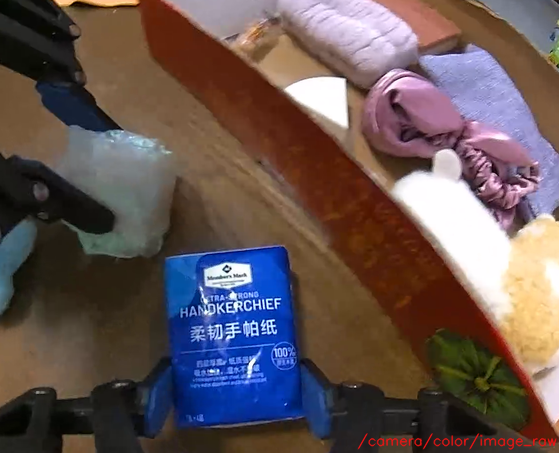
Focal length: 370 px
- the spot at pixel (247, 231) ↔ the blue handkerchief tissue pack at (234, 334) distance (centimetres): 7.1
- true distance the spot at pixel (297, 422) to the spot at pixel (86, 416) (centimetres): 10.6
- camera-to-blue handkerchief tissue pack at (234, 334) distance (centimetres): 13.1
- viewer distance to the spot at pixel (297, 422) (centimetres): 15.3
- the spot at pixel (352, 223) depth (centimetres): 15.8
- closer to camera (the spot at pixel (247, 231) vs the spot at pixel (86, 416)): spot at pixel (86, 416)
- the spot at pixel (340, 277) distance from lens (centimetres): 18.5
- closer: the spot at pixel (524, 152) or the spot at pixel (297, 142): spot at pixel (297, 142)
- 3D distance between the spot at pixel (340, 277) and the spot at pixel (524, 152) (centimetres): 13.5
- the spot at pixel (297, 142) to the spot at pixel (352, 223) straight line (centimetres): 4.1
